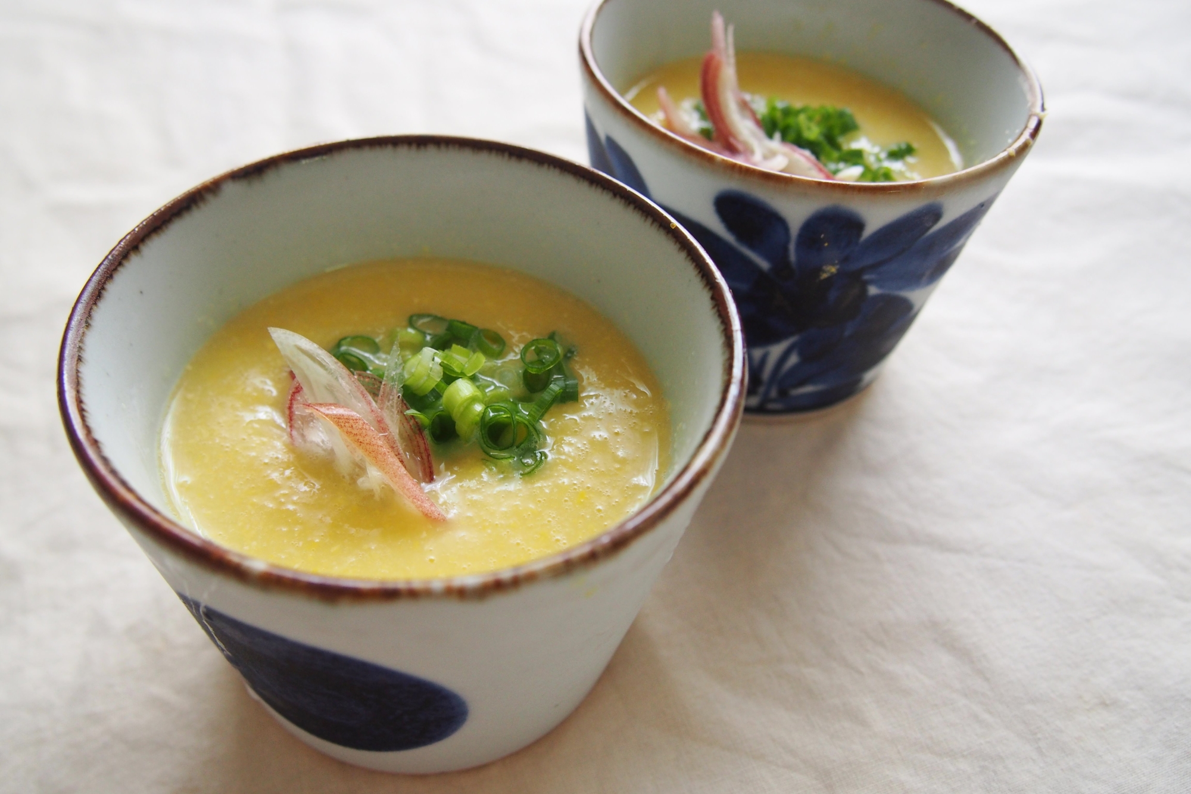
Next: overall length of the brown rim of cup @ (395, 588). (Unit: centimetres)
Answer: approx. 7.9 centimetres
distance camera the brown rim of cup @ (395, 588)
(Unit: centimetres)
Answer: approx. 15.4 centimetres
